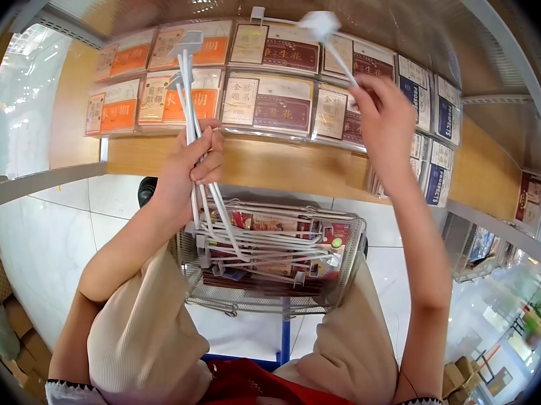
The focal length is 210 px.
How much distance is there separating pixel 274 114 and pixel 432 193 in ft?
1.204

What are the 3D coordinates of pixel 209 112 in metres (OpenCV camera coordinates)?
(-0.093, -0.138, 0.290)

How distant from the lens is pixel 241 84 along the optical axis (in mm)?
295

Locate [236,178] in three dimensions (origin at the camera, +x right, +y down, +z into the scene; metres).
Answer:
(-0.070, -0.050, 0.423)

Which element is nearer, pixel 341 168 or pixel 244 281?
pixel 341 168

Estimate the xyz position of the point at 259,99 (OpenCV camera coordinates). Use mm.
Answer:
(-17, -163, 302)

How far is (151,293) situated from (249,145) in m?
0.322

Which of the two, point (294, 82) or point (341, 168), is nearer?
point (294, 82)

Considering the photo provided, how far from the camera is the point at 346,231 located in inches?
16.20

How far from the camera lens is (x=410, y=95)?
28.6 centimetres

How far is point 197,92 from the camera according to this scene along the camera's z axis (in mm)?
282

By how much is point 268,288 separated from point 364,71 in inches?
19.40

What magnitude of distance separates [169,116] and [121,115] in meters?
0.103

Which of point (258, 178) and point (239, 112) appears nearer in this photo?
point (239, 112)

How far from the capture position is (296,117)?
1.015 feet

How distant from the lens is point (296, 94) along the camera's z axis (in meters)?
0.299

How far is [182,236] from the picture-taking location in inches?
15.32

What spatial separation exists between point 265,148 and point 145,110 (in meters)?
0.242

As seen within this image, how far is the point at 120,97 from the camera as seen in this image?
0.880 feet

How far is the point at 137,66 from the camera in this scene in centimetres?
25.8

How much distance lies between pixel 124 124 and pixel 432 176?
2.008ft
